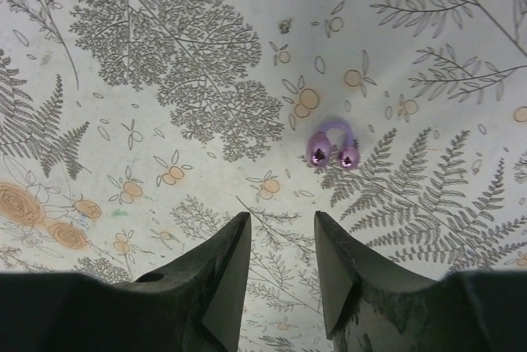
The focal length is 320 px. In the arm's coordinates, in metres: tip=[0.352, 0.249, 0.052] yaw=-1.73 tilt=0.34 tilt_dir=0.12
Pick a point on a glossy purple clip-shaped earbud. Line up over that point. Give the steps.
Glossy purple clip-shaped earbud: pixel (318, 146)
Going straight down, the gripper lands at: (290, 168)
Offset right in the picture: about 0.016 m
Offset up in the picture: about 0.019 m
Picture right, in the arm's axes = (cos(yaw), sin(yaw)) = (cos(-1.73), sin(-1.73)) = (-0.159, -0.987)
Picture up, in the arm's axes = (-sin(yaw), cos(yaw)) = (0.987, -0.159)
Move = offset right * picture right + offset up * picture up = 0.016 * (-0.159, -0.987) + 0.019 * (0.987, -0.159) = (0.016, -0.019) m
Goal = tip + move = (0.352, 0.249) + (0.016, -0.019) = (0.368, 0.230) m
Distance to move = sqrt(0.016^2 + (-0.019)^2) = 0.025 m
Lined up to begin with (within 0.02 m)? 0.025 >= 0.02, so no
